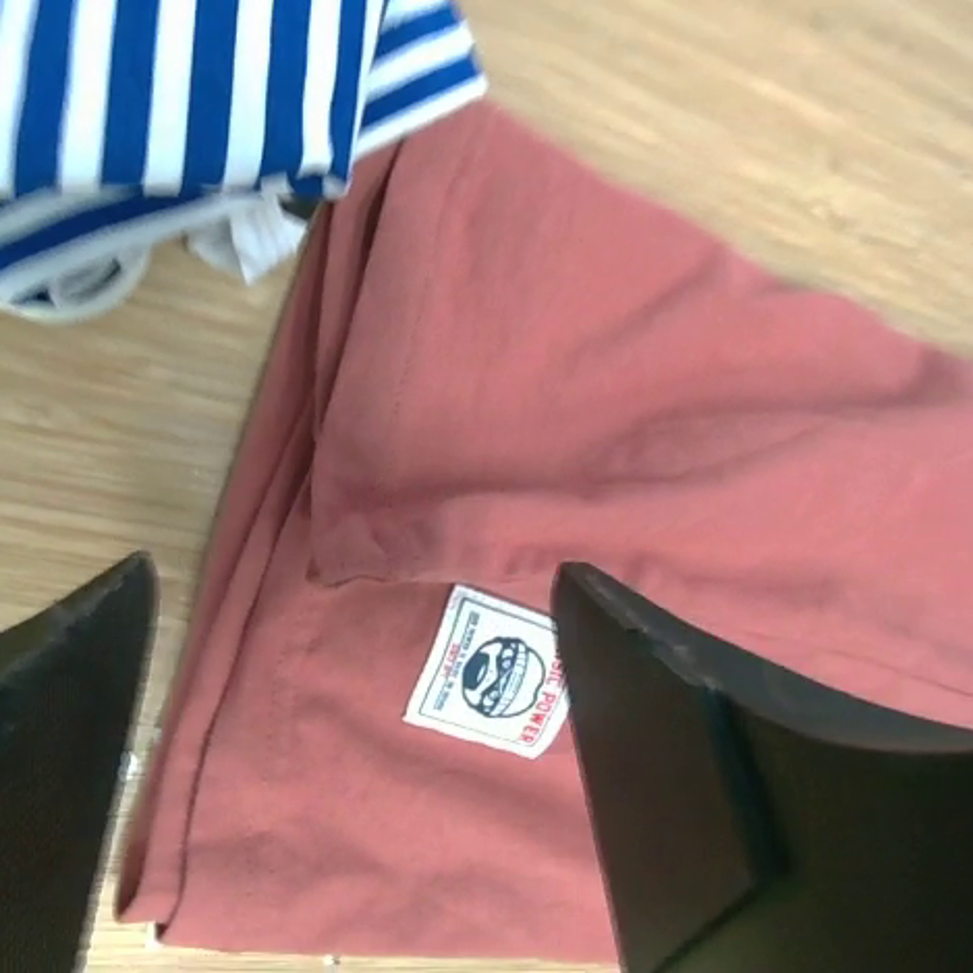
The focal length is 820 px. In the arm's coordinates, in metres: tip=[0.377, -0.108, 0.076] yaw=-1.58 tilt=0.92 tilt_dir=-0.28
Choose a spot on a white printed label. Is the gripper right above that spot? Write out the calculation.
White printed label: at (486, 673)
Spot straight below the gripper: (286, 551)
Gap right in the image ≈ 0.056 m
Gap up in the image ≈ -0.035 m
Image right, in the arm's axes = (cos(yaw), sin(yaw)) = (cos(-1.58), sin(-1.58)) = (-0.009, -1.000)
Image up, in the arm's axes = (-sin(yaw), cos(yaw)) = (1.000, -0.009)
Move = gap right × image right + gap up × image up = 0.056 × (-0.009, -1.000) + (-0.035) × (1.000, -0.009) = (-0.036, -0.056) m
New position = tip + move = (0.377, -0.108) + (-0.036, -0.056) = (0.341, -0.164) m
Distance to move = √((-0.036)² + (-0.056)²) = 0.067 m
Lined up (within 0.02 m)? 0.067 ≥ 0.02, so no
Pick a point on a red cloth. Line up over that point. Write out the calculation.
Red cloth: at (648, 413)
Spot straight below the gripper: (286, 551)
Gap right in the image ≈ 0.108 m
Gap up in the image ≈ 0.037 m
Image right, in the arm's axes = (cos(yaw), sin(yaw)) = (cos(-1.58), sin(-1.58)) = (-0.009, -1.000)
Image up, in the arm's axes = (-sin(yaw), cos(yaw)) = (1.000, -0.009)
Move = gap right × image right + gap up × image up = 0.108 × (-0.009, -1.000) + 0.037 × (1.000, -0.009) = (0.036, -0.108) m
New position = tip + move = (0.377, -0.108) + (0.036, -0.108) = (0.413, -0.216) m
Distance to move = √(0.036² + (-0.108)²) = 0.114 m
Lined up to begin with (within 0.02 m)? 0.114 ≥ 0.02, so no
